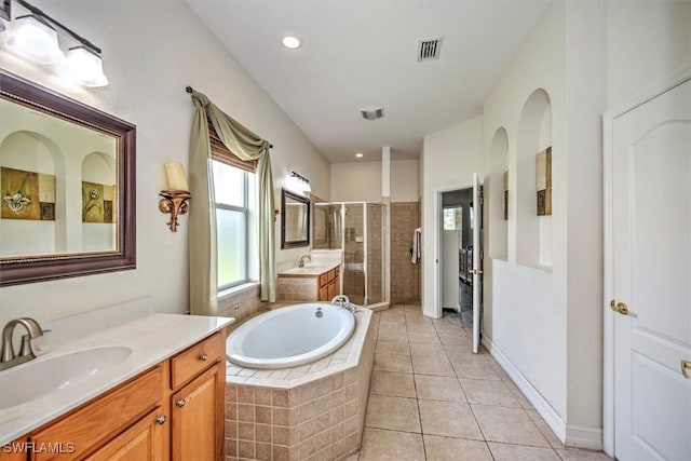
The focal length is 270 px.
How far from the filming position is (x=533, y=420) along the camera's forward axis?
1.90 meters

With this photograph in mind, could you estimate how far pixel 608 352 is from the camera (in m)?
1.60

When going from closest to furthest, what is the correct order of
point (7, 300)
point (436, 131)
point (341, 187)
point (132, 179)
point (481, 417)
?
point (7, 300) → point (132, 179) → point (481, 417) → point (436, 131) → point (341, 187)

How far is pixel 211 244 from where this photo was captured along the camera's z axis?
1791 mm

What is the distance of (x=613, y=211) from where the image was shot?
61.5 inches

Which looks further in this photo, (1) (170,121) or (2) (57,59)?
(1) (170,121)

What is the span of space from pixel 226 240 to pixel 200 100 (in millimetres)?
1145

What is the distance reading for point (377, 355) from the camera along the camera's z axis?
9.46 ft

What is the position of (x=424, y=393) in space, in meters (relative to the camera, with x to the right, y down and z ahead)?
(0.64, 1.32, 2.22)

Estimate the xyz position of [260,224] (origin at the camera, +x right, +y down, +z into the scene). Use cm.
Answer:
(-81, -6, 262)

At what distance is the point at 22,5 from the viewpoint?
3.19ft

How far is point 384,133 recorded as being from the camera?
13.4ft

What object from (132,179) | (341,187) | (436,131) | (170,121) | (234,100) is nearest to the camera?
(132,179)

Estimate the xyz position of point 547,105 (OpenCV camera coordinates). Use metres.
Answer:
(1.66, -1.03, 2.24)

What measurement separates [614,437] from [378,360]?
173cm

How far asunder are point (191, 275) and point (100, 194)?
2.20 feet

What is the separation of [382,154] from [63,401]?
4744 mm

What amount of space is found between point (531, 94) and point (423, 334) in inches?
110

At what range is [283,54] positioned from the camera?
89.0 inches

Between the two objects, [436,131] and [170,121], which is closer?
[170,121]

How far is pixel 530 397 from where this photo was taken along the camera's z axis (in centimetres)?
208

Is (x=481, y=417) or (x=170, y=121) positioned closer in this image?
(x=170, y=121)

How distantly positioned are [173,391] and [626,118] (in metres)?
2.52
